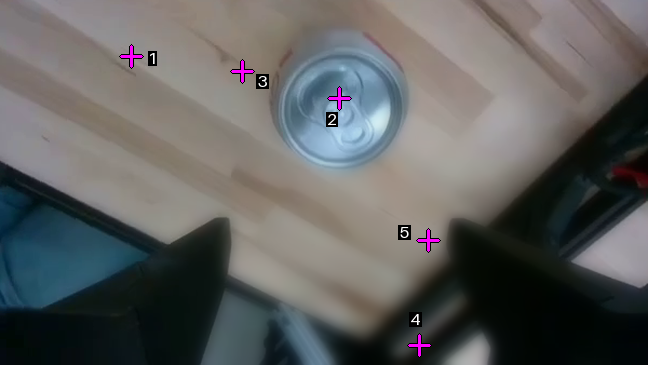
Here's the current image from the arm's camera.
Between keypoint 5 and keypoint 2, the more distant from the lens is keypoint 5.
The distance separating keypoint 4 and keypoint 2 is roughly 32.9 cm.
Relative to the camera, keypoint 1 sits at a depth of 25.2 cm.
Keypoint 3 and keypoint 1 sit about 8.2 cm from each other.
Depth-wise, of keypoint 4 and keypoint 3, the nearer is keypoint 3.
